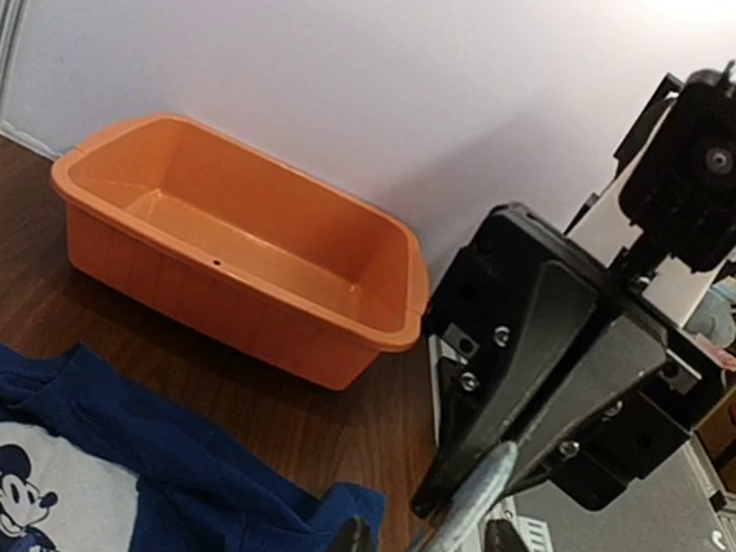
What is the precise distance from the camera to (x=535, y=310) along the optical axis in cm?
13.3

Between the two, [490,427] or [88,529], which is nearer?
[490,427]

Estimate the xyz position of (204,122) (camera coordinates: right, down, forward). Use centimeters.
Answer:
(-21.9, -20.0, 64.9)

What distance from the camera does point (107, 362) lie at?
0.388 meters

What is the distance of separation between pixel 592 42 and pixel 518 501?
0.554m

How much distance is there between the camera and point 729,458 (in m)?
1.998

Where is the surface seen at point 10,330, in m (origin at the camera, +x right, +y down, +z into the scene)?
(-0.311, 0.046, 0.379)

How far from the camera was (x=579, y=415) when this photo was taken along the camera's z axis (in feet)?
0.380

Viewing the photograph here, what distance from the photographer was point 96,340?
1.387 feet

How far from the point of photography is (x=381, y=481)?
446 millimetres

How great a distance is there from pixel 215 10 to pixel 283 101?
0.150m

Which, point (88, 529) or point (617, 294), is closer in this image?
point (617, 294)

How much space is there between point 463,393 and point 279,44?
560 mm

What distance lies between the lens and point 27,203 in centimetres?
51.6

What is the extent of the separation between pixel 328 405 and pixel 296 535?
209mm

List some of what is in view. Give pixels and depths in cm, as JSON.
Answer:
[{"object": "brooch", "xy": [449, 528], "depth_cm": 8.0}, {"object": "orange tub", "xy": [224, 296], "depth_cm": 44.4}]

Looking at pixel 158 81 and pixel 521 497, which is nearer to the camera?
pixel 521 497

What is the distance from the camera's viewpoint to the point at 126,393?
1.228 feet
